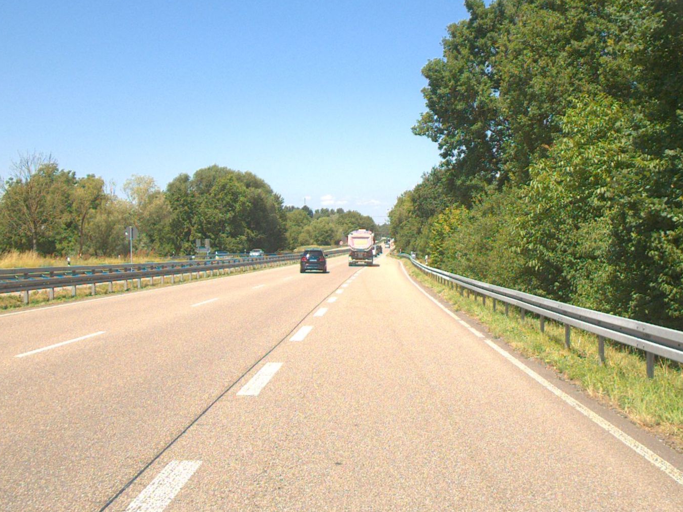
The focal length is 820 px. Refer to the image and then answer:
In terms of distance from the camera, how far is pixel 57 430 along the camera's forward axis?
24.1 ft

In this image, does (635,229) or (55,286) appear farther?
(55,286)

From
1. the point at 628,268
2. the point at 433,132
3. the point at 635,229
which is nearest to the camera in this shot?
the point at 635,229

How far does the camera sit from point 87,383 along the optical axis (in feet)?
32.7

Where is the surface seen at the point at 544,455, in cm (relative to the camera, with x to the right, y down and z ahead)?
(157, 148, 632)

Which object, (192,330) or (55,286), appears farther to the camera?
(55,286)

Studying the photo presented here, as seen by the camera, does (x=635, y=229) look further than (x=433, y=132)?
No

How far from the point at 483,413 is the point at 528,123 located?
17.8 metres

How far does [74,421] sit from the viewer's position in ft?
25.3

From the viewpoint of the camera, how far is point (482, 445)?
6.73m

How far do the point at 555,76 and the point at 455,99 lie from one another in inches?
550

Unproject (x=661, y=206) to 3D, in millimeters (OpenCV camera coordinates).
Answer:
(4475, -653, 11303)

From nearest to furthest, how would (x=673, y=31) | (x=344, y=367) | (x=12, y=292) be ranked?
(x=344, y=367)
(x=673, y=31)
(x=12, y=292)

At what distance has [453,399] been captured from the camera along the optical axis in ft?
29.2

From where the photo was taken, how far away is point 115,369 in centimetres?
1109

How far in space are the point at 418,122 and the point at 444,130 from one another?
1.56 metres

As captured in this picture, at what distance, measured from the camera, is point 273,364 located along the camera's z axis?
11687 millimetres

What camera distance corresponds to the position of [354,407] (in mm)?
8298

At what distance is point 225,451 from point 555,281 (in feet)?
49.7

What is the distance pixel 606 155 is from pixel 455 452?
43.5 feet

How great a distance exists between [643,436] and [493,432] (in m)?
1.31

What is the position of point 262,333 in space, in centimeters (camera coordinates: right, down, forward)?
(-158, 147, 1646)

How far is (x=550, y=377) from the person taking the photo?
410 inches
